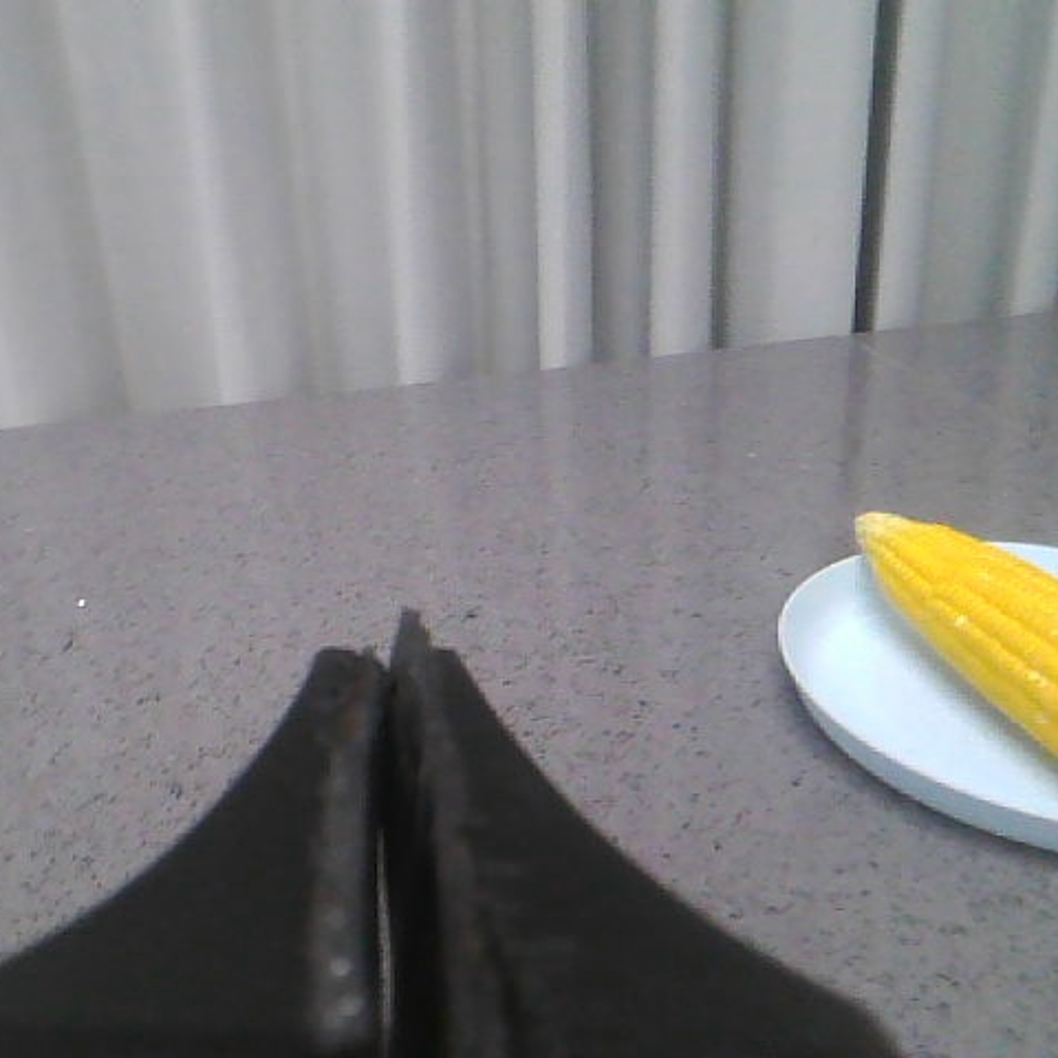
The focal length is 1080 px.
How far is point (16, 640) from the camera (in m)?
0.498
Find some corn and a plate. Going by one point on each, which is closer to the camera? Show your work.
Corn: at (1015, 629), depth: about 37.1 cm
Plate: at (871, 684), depth: about 40.8 cm
Comparison: 37.1 < 40.8
Closer: corn
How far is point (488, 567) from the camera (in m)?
0.523
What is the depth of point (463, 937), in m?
0.070
